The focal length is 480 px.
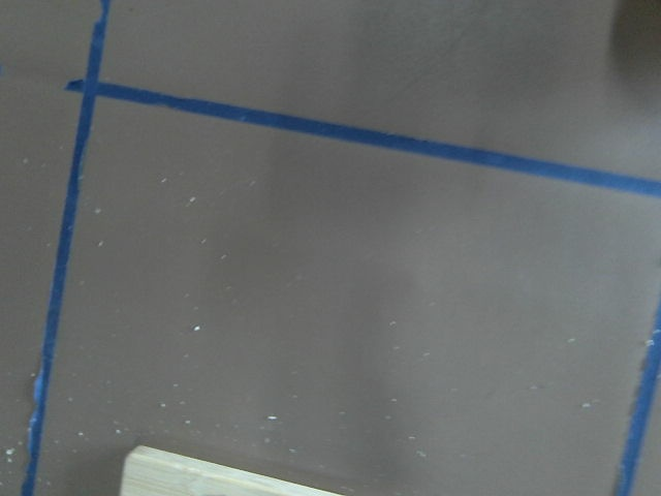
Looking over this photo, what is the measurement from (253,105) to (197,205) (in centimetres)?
7.8

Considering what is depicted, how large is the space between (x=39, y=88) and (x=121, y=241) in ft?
0.411

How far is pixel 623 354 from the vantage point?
0.992ft

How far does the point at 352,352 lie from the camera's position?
0.324 metres

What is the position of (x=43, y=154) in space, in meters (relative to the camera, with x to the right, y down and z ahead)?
(-0.208, -0.066, 0.344)

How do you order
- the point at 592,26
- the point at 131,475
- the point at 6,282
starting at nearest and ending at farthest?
the point at 592,26
the point at 131,475
the point at 6,282

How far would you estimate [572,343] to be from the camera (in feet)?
1.003

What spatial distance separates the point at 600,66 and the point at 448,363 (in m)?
0.210

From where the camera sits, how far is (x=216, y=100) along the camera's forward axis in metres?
0.327

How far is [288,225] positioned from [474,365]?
154mm

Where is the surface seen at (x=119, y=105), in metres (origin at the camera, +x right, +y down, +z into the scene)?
(-0.149, -0.099, 0.336)

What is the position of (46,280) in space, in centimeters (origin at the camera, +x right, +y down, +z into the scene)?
(-20.8, 2.5, 34.9)

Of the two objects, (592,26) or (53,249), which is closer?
(592,26)

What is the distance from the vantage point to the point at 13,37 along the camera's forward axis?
34.3 centimetres

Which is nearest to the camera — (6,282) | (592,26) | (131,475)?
(592,26)

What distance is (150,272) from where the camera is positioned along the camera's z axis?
1.111 feet

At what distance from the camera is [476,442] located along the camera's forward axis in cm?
31.6

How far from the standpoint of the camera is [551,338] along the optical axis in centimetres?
30.7

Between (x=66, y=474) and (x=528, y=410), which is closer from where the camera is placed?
(x=528, y=410)

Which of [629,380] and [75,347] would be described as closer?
[629,380]

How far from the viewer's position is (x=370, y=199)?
1.042ft

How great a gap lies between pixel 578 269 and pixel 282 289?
19.3cm

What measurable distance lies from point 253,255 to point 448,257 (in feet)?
0.432
